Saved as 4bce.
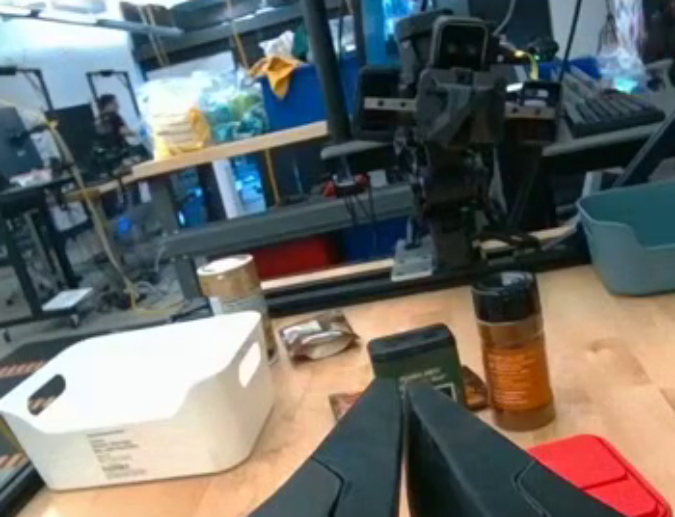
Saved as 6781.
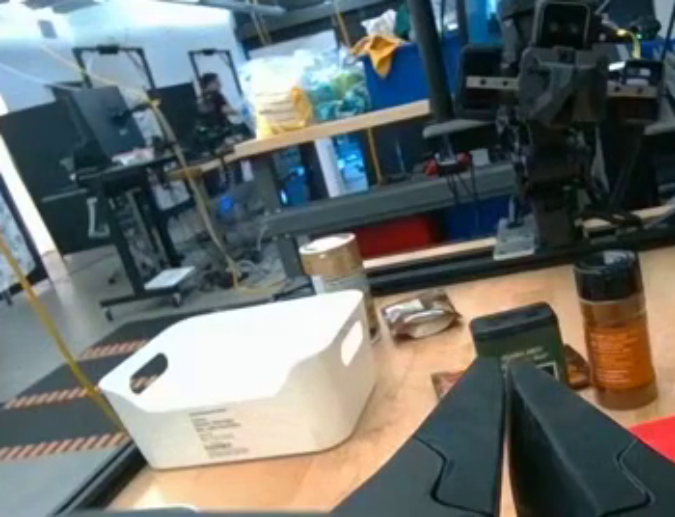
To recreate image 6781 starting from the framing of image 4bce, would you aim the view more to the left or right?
left
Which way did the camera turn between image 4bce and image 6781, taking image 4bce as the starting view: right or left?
left
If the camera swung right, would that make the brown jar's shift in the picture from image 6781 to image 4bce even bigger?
yes
